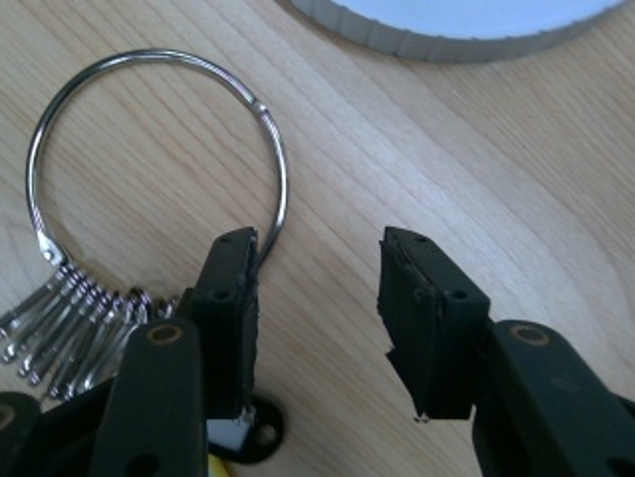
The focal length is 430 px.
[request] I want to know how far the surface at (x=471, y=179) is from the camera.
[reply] Roughly 5.7 in
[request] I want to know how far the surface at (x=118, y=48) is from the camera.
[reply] Roughly 5.5 in
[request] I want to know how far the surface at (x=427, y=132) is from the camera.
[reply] Roughly 5.7 in
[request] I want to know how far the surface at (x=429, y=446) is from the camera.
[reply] Roughly 5.6 in
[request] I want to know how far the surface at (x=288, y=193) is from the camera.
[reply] Roughly 5.5 in
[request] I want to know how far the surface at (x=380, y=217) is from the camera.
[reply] Roughly 5.7 in
